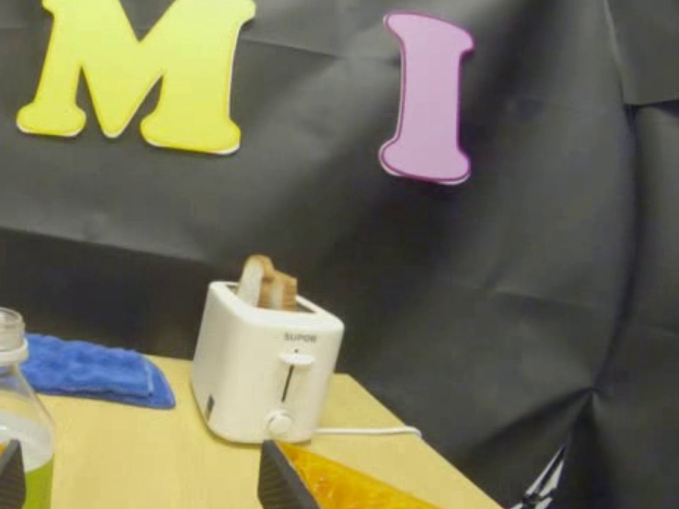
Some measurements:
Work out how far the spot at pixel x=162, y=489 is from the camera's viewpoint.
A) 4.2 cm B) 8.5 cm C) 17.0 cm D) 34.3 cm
D
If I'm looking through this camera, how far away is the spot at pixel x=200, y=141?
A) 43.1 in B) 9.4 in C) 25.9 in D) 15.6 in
C
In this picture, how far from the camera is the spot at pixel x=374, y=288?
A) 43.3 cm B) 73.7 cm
B
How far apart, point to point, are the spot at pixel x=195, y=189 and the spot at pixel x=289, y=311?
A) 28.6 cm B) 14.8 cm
A
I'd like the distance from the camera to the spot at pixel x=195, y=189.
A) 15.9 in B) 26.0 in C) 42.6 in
B
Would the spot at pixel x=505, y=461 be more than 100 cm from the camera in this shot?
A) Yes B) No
B
